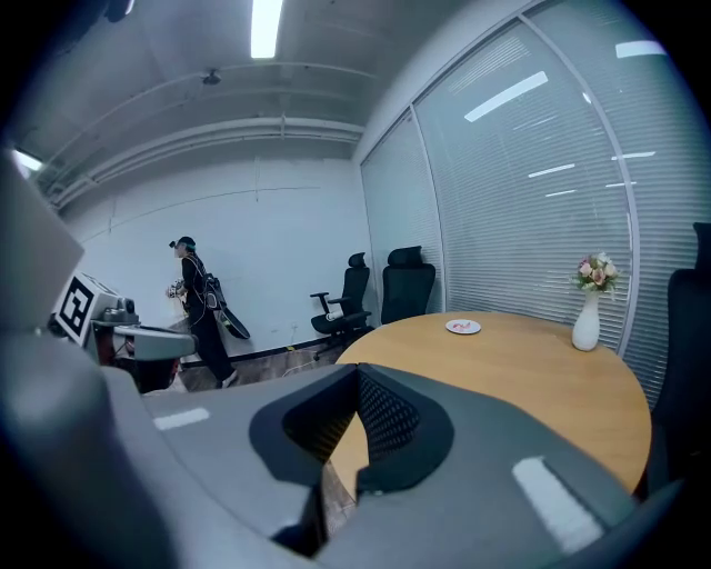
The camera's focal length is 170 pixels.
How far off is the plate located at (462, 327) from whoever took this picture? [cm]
65.9 centimetres
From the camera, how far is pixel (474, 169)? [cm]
75.5 centimetres
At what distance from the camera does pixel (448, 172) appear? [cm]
93.1 centimetres
